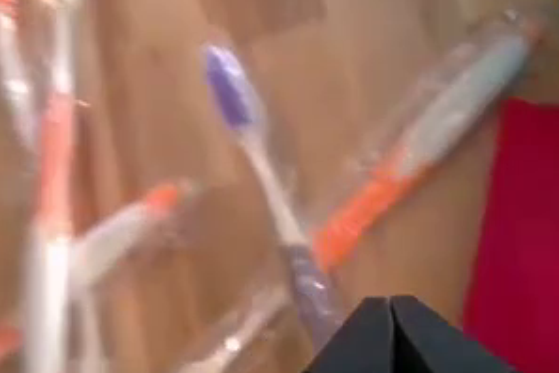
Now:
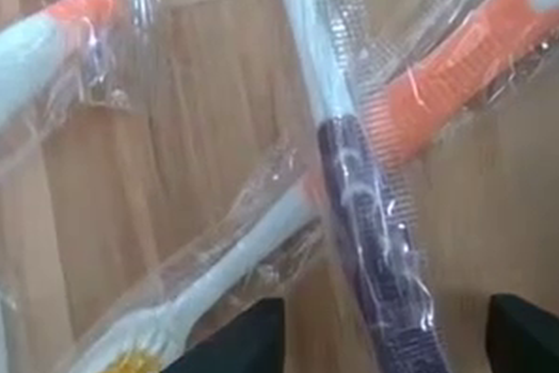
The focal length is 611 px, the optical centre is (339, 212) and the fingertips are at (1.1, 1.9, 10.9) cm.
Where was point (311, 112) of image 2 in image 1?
[278, 240]
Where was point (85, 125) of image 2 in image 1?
[159, 260]
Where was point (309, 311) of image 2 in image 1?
[289, 357]
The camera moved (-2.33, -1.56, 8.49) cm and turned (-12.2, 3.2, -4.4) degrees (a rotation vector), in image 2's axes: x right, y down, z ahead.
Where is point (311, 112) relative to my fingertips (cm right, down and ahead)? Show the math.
Same point in image 1: (278, 240)
Lens distortion: small
Without the rotation = (278, 240) rotated by (12.2, -3.2, 4.4) degrees = (245, 102)
Shift in x = 245 - 311 = -66 px
Pixels from centre = 245 - 339 = -94 px
Depth = (focal length × move right - pixels from centre × move ahead) / shift = (611 × (-2.33) - (-94) × 8.49) / (-66) = (-1423.63 - (-798.06)) / (-66) = -625.57 / (-66) = 9.5 cm
Right of the camera = (x - centre x) × depth / focal length = (311 - 339) × 9.5 / 611 = -0.4 cm
Down from the camera = (y - centre y) × depth / focal length = (112 - 212) × 9.5 / 611 = -1.6 cm
Offset = (right, down, depth) - fingertips = (-0.4, -1.6, 9.5) - (1.1, 1.9, 10.9) = (-1.5, -3.5, -1.4) cm
Between the fingers? no
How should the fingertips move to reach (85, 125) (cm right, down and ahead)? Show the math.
Same point in image 1: (159, 260)
Lens distortion: small
Without the rotation = (159, 260) rotated by (12.2, -3.2, 4.4) degrees = (121, 113)
Shift in x = 121 - 85 = 36 px
Pixels from centre = 121 - 339 = -218 px
Depth = (focal length × move right - pixels from centre × move ahead) / shift = (611 × (-2.33) - (-218) × 8.49) / 36 = (-1423.63 - (-1850.82)) / 36 = 427.19 / 36 = 11.9 cm
Right of the camera = (x - centre x) × depth / focal length = (85 - 339) × 11.9 / 611 = -4.9 cm
Down from the camera = (y - centre y) × depth / focal length = (125 - 212) × 11.9 / 611 = -1.7 cm
Offset = (right, down, depth) - fingertips = (-4.9, -1.7, 11.9) - (1.1, 1.9, 10.9) = (-6.0, -3.6, 1.0) cm
Between the fingers? no
